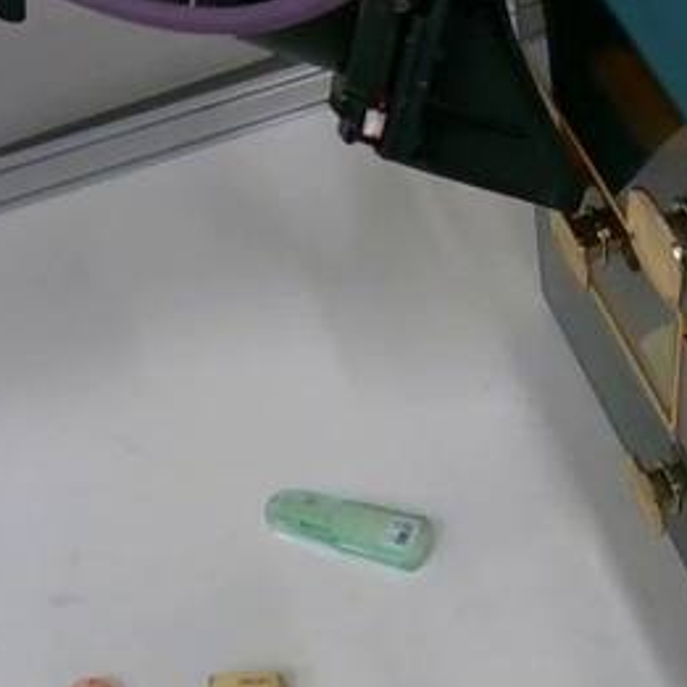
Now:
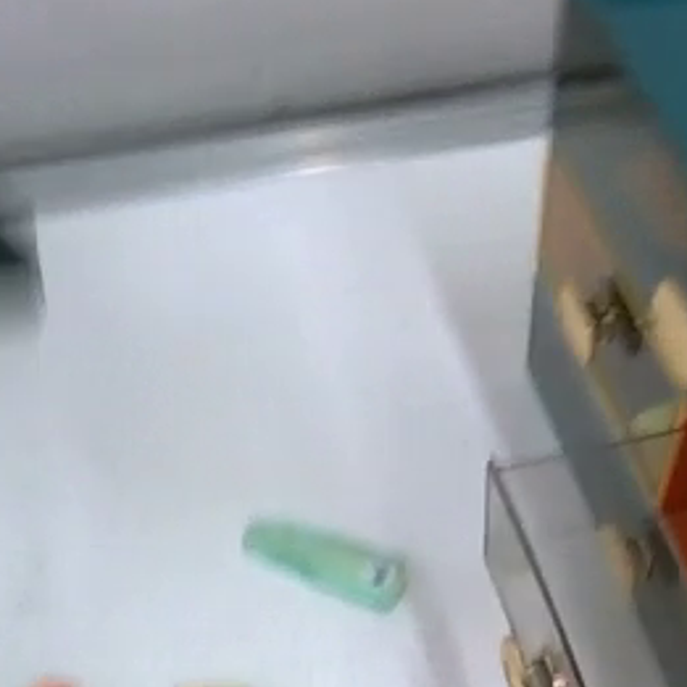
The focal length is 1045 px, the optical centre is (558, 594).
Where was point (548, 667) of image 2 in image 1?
moved
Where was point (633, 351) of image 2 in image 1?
[632, 268]
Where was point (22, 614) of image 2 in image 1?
[58, 610]
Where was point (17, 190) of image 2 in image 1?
[19, 177]
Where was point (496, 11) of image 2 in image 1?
out of view
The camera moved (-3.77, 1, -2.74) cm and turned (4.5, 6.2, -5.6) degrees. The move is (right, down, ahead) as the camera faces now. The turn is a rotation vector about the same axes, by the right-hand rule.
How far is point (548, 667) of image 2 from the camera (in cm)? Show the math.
Match in image 1: it moved, so can't triangulate
Estimated depth ≈ 37.7 cm
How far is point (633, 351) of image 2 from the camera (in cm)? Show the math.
Match in image 1: (632, 268)
Lens distortion: small
Corrected for the turn = (632, 268) rotated by (-4.5, -6.2, 5.6) degrees = (545, 360)
Disparity in x = 545 - 633 = -88 px
Pixels from centre = 545 - 558 = -13 px
Depth = (focal length · move right - pixels from centre · move ahead) / disparity = (1045 · (-3.77) - (-13) · (-2.74)) / (-88) = (-3939.65 - 35.62) / (-88) = -3975.27 / (-88) = 45.2 cm
